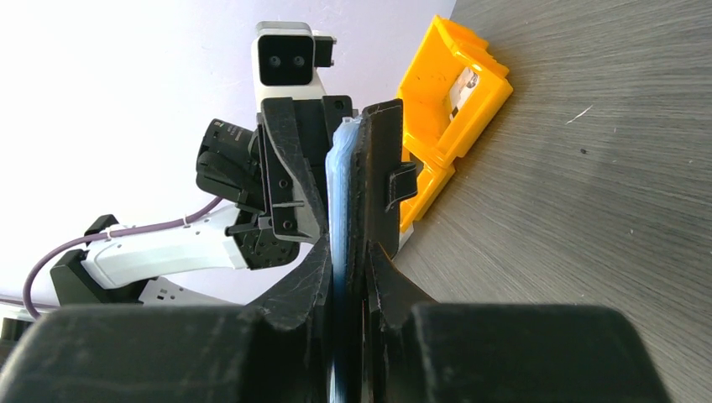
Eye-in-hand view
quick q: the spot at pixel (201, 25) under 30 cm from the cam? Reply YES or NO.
NO

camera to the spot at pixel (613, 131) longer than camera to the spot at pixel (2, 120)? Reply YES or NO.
NO

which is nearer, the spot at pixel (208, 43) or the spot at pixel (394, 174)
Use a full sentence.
In the comparison between the spot at pixel (208, 43) and the spot at pixel (394, 174), the closer to the camera is the spot at pixel (394, 174).

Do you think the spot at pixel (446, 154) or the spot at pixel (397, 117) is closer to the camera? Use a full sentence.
In this photo, of the spot at pixel (446, 154) and the spot at pixel (397, 117), the one closer to the camera is the spot at pixel (397, 117).

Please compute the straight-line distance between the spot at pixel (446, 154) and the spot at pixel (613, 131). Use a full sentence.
The 3D distance between the spot at pixel (446, 154) and the spot at pixel (613, 131) comes to 19 cm.

